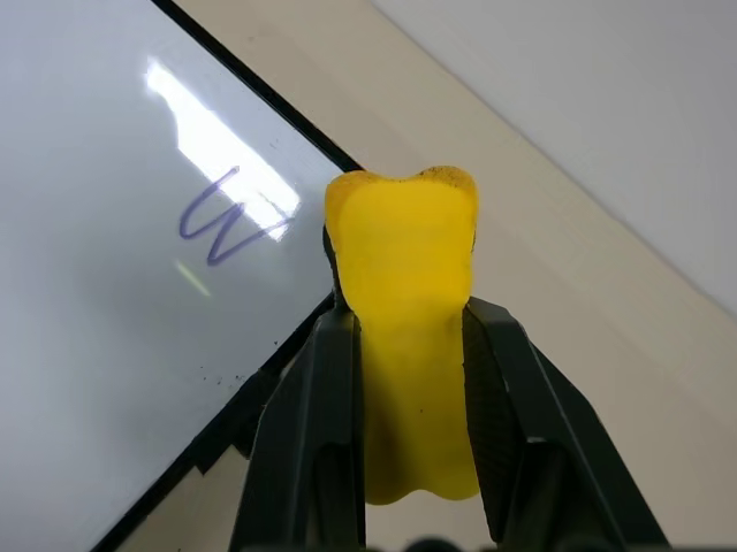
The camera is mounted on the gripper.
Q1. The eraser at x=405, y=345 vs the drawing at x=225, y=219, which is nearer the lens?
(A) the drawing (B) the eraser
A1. B

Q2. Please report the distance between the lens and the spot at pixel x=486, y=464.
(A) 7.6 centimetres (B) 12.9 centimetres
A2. A

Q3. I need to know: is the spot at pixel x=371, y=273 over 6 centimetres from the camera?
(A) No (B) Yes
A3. B

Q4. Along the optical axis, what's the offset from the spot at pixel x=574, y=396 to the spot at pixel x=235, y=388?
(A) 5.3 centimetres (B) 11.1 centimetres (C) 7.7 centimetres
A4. A

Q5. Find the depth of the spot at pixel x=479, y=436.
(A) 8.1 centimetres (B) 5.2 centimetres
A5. A

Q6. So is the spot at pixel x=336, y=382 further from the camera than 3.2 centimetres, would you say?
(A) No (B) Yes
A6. B

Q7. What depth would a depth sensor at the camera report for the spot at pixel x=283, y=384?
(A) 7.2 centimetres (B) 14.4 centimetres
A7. A

